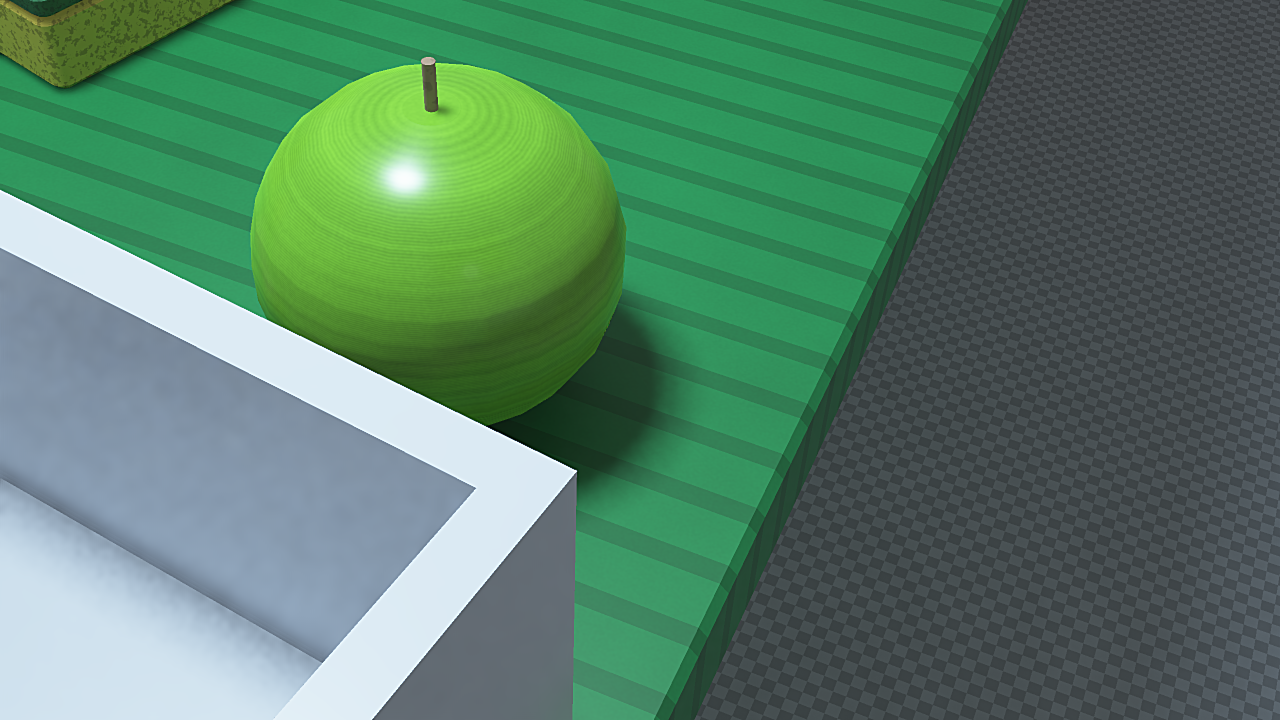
[INFO] farther object (the spot at <531, 451> | the spot at <84, 471>): the spot at <84, 471>
[INFO] farther object (the spot at <1221, 84> | the spot at <226, 717>): the spot at <1221, 84>
[INFO] farther object (the spot at <759, 608> | the spot at <616, 247>): the spot at <759, 608>
